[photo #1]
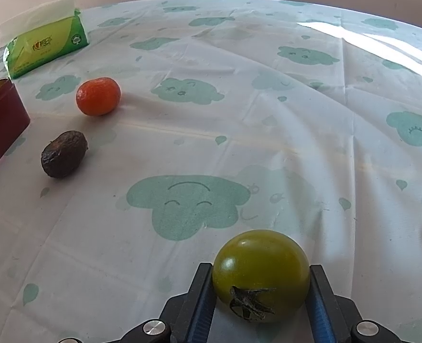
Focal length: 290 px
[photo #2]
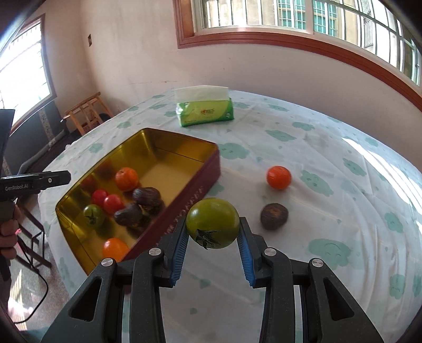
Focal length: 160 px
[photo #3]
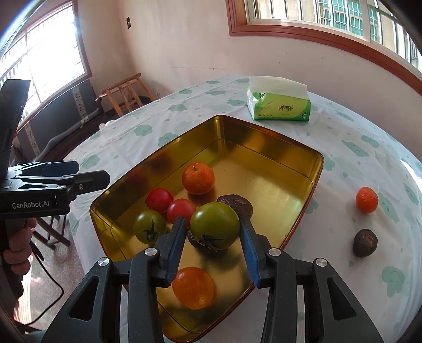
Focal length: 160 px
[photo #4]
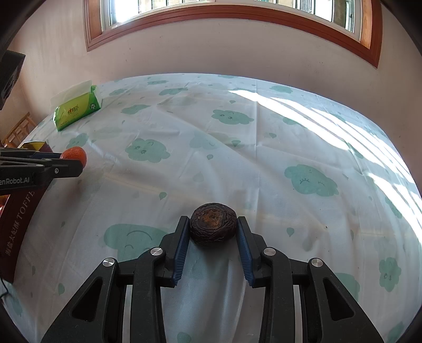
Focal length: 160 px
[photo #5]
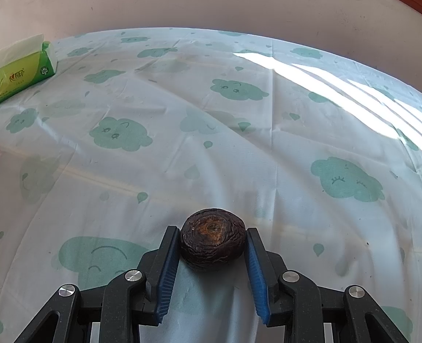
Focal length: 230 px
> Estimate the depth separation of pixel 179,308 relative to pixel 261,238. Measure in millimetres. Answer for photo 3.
about 26 mm
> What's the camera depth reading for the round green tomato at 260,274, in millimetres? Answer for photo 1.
about 96 mm
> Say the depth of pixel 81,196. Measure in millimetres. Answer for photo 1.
about 173 mm
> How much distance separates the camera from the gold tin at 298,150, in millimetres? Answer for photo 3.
about 188 mm
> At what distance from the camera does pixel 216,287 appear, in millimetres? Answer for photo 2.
about 143 mm
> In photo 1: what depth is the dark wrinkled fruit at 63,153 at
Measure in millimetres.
about 174 mm
